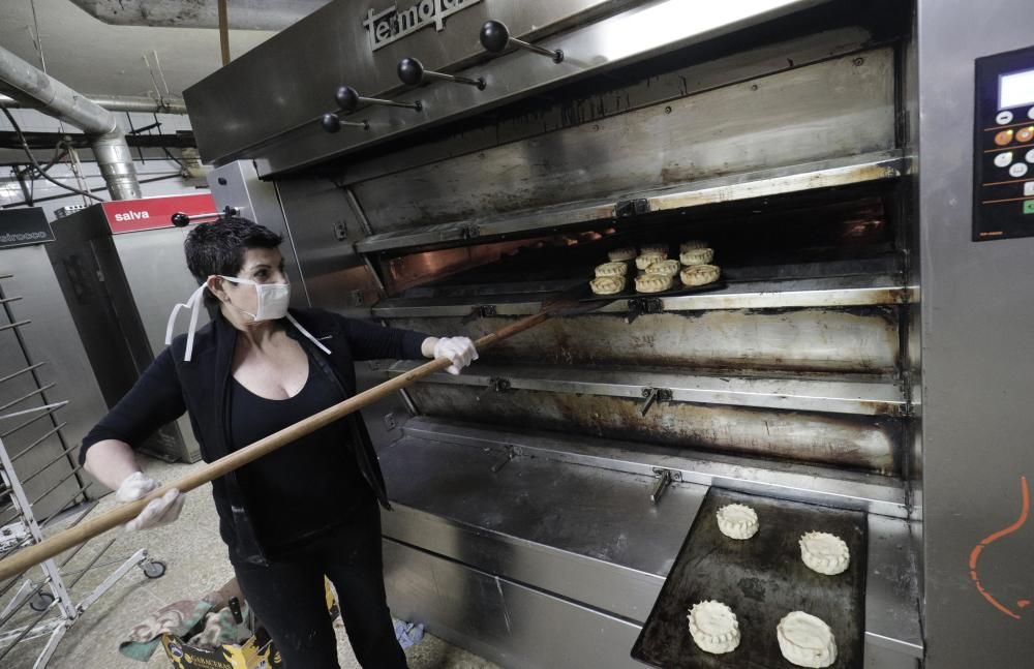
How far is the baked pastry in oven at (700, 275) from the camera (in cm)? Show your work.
Opposite edges: (679, 277), (721, 274)
True span ≈ 14.6 cm
Apparent span = √((721 - 679)² + (277 - 274)²) = 42 px
Focal length ≈ 480 px
Distance = focal length × true span / apparent span = 480 × 14.6 / 42 = 166.9 cm
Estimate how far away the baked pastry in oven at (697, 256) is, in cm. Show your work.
Opposite edges: (679, 258), (714, 255)
True span ≈ 13.1 cm
Apparent span = √((714 - 679)² + (258 - 255)²) = 35 px
Distance = focal length × true span / apparent span = 480 × 13.1 / 35 = 179.7 cm
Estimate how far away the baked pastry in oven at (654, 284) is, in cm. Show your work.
Opposite edges: (634, 284), (673, 284)
True span ≈ 14.3 cm
Apparent span = 673 - 634 = 39 px
Distance = focal length × true span / apparent span = 480 × 14.3 / 39 = 176.0 cm
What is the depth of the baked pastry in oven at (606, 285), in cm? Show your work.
Opposite edges: (589, 284), (627, 281)
True span ≈ 14.4 cm
Apparent span = √((627 - 589)² + (284 - 281)²) = 38 px
Distance = focal length × true span / apparent span = 480 × 14.4 / 38 = 181.9 cm
